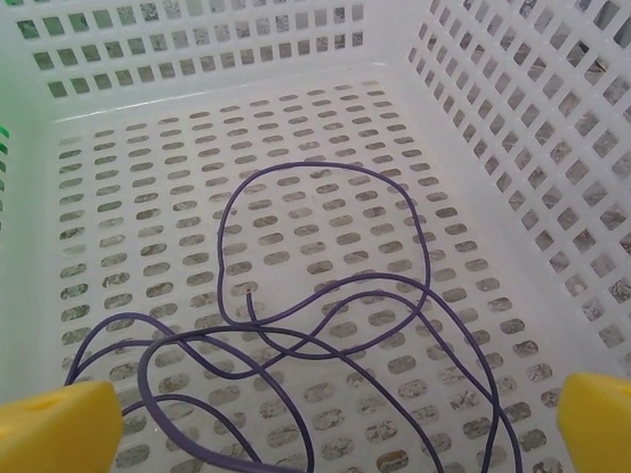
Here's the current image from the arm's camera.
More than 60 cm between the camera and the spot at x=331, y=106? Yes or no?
No
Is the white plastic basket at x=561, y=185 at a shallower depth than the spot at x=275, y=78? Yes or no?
Yes
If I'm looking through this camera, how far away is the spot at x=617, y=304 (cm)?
15
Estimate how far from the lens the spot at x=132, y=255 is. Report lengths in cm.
23
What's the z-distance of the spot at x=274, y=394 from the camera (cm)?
17
